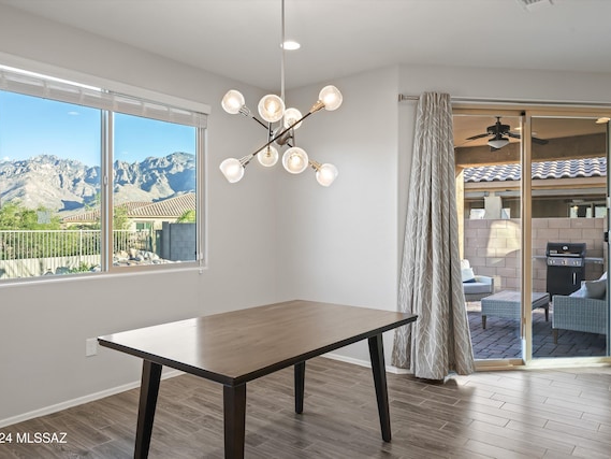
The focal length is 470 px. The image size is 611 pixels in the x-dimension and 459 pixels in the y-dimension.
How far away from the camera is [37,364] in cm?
300

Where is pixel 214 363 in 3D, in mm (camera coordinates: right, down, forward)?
(-335, 494, 1723)

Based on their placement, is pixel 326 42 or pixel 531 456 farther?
pixel 326 42

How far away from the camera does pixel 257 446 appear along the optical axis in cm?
261

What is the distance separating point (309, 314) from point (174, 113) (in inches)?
84.6

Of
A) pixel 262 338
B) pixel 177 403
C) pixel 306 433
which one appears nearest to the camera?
pixel 262 338

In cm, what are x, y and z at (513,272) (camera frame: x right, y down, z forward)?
(180, 37, 398)

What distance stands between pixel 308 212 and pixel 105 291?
1.95 meters

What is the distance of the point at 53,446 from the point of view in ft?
8.54

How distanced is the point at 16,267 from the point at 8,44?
1.37 meters

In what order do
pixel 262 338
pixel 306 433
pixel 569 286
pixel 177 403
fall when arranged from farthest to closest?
pixel 569 286 → pixel 177 403 → pixel 306 433 → pixel 262 338

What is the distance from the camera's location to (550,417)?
2.92m

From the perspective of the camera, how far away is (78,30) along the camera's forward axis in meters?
3.20

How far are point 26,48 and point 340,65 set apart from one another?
7.39 ft

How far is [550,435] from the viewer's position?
267cm

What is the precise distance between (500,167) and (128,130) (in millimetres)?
3100

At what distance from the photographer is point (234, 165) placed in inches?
89.3

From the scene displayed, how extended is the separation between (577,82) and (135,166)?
377 cm

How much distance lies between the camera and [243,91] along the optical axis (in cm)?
442

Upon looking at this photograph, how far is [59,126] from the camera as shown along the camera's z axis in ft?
10.5

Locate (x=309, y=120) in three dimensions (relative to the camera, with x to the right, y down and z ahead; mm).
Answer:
(42, -1045, 4489)

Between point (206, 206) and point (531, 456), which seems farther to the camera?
point (206, 206)

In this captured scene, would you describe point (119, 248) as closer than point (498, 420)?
No
